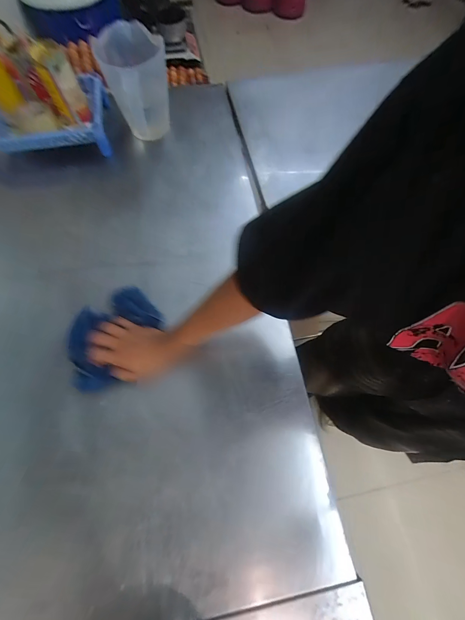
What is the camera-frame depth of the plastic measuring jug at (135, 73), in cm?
64.9
